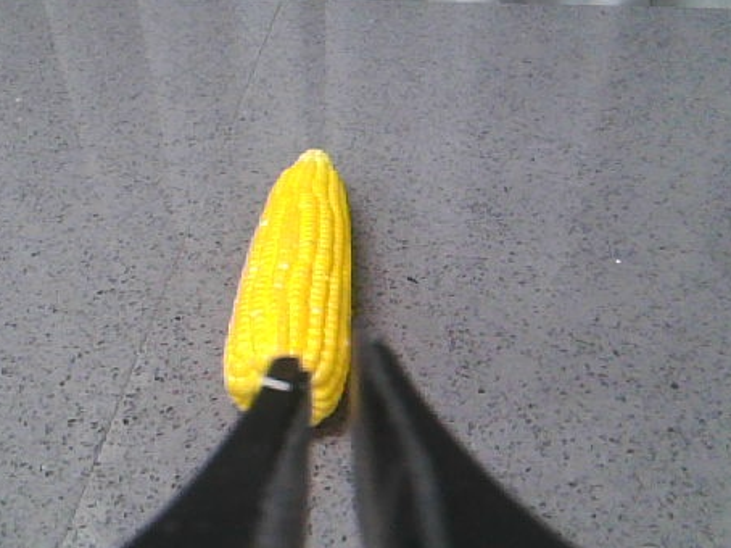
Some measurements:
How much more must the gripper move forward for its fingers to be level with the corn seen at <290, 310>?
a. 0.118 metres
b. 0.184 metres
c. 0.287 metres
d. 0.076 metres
b
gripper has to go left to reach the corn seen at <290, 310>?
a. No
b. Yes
b
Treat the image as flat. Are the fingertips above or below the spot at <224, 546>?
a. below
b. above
b
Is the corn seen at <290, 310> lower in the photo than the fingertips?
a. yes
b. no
b
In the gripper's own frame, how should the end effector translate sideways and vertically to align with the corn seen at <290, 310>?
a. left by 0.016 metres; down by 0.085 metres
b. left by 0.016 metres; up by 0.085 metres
a
